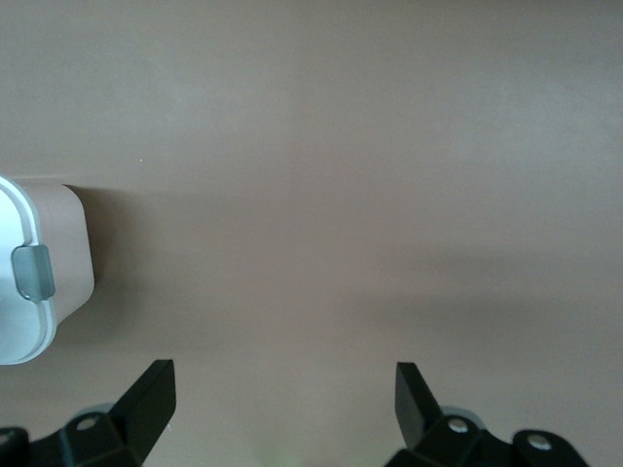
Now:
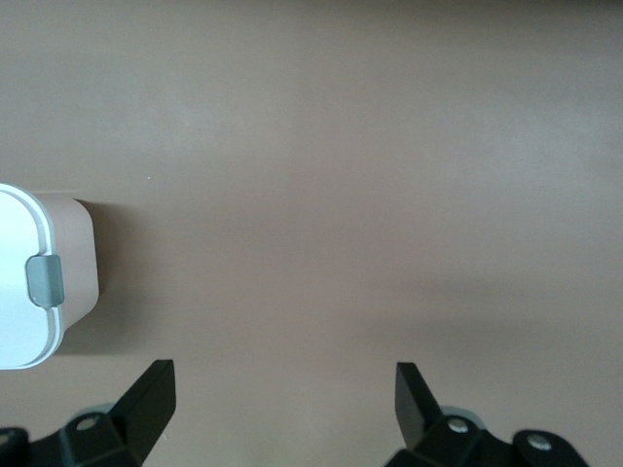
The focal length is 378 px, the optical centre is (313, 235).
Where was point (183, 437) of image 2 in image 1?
[188, 427]
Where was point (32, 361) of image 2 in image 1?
[25, 356]
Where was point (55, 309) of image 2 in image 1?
[46, 302]
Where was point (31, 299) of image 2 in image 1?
[20, 292]
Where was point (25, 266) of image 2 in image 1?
[11, 257]
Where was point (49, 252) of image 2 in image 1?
[35, 242]
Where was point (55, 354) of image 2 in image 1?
[49, 348]
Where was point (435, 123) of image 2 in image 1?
[448, 94]
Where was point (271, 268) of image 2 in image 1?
[273, 253]
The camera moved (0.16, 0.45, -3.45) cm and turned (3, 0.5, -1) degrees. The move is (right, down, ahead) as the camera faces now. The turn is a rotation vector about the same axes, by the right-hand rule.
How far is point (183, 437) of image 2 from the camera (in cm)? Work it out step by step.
Match in image 1: (188, 427)
Lens distortion: small
Corrected for the turn = (188, 427) rotated by (-3, -0.5, 1) degrees = (177, 451)
Disparity in y = 451 - 437 = 14 px
Pixels from centre = 451 - 235 = 216 px
Depth = (focal length · move down - pixels from centre · move ahead) / disparity = (378 · 0.45 - 216 · (-3.45)) / 14 = (170.1 - (-745.2)) / 14 = 915.3 / 14 = 65.4 cm
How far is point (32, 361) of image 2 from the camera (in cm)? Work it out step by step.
Match in image 1: (25, 356)
Lens distortion: small
Corrected for the turn = (25, 356) rotated by (-3, -0.5, 1) degrees = (12, 374)
Disparity in x = 12 - 32 = -20 px
Pixels from centre = 12 - 313 = -301 px
Depth = (focal length · move right - pixels from centre · move ahead) / disparity = (378 · 0.16 - (-301) · (-3.45)) / (-20) = (60.48 - 1038.45) / (-20) = -977.97 / (-20) = 48.9 cm
